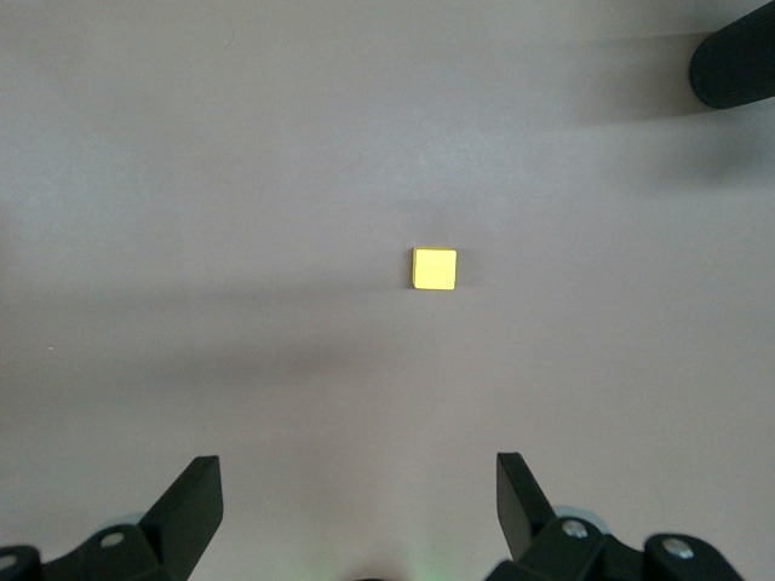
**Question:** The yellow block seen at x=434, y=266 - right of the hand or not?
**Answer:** Yes.

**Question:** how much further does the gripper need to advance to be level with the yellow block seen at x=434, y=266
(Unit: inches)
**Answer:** 16.9 in.

